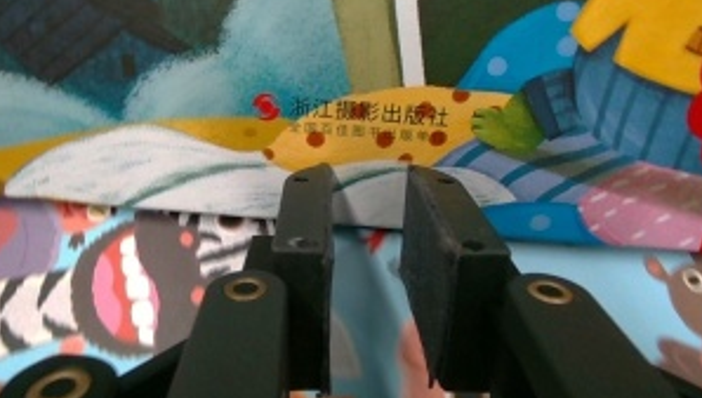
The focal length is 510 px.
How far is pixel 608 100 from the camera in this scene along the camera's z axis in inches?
4.90

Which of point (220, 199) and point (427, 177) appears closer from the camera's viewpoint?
point (427, 177)

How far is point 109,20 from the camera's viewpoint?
0.403 ft

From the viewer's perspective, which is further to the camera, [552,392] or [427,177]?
[427,177]

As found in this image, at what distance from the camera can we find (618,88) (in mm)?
123

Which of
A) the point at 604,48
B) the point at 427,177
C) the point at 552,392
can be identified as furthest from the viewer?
the point at 604,48

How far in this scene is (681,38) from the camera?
118 millimetres

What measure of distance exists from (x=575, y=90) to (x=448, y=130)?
31 millimetres

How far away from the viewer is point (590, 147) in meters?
0.129

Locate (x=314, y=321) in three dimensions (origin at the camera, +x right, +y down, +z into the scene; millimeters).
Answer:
(-5, 17, 74)

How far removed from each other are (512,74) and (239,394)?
0.331ft

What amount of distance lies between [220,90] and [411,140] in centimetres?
5.0

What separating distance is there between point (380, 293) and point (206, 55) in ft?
0.239

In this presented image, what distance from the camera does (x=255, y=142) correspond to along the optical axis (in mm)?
133

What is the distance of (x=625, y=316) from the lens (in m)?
0.130

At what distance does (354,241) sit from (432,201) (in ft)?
0.138

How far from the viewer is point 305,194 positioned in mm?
90

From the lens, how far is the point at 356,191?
0.124m

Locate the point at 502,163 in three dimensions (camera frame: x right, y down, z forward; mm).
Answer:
(38, -9, 132)

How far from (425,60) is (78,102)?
92 mm

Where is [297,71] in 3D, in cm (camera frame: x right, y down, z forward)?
(-1.3, -3.2, 12.5)

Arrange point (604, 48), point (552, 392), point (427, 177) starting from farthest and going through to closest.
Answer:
1. point (604, 48)
2. point (427, 177)
3. point (552, 392)
